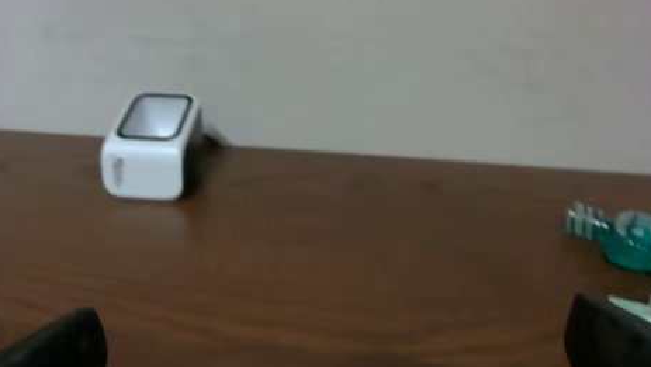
Of the two, the surface at <633, 308> and the surface at <259, 89>, the one nearest the camera is the surface at <633, 308>.
From where the picture was taken, the surface at <198, 277> is about 39.1 centimetres away.
The straight-line distance between the surface at <436, 97> and the surface at <482, 144> is 9.1 centimetres.
A string stretched from the surface at <198, 277> to the surface at <594, 197> would measure 46.3 centimetres.
Given the surface at <152, 325> and the surface at <436, 97>, the farther one from the lens is the surface at <436, 97>.
From where the picture was taken, the surface at <594, 197> is about 54.6 centimetres away.
In this image, the depth of the surface at <482, 144> is roughly 60.6 centimetres.
